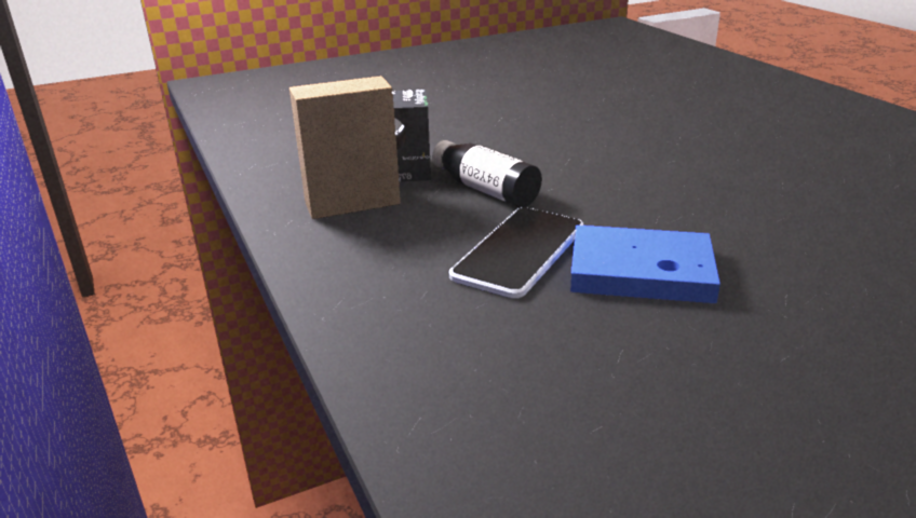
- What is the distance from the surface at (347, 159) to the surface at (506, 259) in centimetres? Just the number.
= 19
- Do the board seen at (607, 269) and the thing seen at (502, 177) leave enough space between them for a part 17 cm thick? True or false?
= false
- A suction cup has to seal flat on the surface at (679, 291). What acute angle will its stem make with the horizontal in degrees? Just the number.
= 0
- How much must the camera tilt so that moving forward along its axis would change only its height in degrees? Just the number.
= 60
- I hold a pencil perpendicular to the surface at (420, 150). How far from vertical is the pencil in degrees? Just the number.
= 90
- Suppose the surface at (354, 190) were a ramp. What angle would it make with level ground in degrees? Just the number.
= 90
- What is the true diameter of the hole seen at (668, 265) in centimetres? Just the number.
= 2
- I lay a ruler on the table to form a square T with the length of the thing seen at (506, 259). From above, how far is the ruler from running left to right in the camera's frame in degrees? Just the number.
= 31
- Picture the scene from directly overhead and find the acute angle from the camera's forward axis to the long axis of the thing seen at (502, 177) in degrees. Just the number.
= 43
